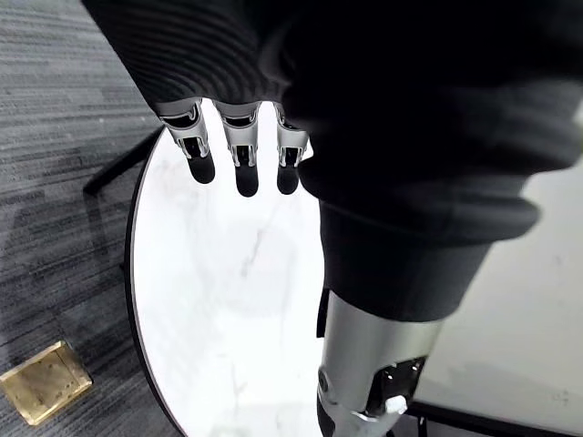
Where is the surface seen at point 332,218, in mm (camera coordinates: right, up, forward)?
(8, 2, 61)

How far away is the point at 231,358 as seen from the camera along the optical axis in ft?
1.139

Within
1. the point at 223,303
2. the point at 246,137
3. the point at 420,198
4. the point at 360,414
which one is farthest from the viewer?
the point at 223,303

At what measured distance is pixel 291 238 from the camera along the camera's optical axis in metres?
0.463

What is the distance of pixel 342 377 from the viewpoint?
73 millimetres

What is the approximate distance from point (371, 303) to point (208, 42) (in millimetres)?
69

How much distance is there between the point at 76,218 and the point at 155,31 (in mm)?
722

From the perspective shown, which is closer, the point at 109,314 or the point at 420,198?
the point at 420,198

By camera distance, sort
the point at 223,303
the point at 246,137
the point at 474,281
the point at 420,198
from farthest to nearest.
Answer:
the point at 474,281
the point at 223,303
the point at 246,137
the point at 420,198

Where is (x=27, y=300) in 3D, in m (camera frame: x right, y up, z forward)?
(-0.538, -0.148, 0.543)

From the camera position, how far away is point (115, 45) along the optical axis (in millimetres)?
72

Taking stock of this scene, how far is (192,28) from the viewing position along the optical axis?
0.196ft

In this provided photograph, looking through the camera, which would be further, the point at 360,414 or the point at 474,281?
the point at 474,281

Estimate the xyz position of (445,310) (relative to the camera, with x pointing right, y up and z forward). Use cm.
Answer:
(3.3, -1.9, 6.2)

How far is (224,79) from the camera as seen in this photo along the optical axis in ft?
0.246

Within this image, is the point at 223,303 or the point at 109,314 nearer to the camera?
the point at 223,303

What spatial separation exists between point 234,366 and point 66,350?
0.476 meters

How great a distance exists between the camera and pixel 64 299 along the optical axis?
1.918 feet

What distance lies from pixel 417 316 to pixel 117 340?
30.68 inches

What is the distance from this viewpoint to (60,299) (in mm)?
580

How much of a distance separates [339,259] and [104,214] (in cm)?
75.7

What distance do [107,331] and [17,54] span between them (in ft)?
2.087

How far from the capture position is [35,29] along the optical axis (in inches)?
23.83
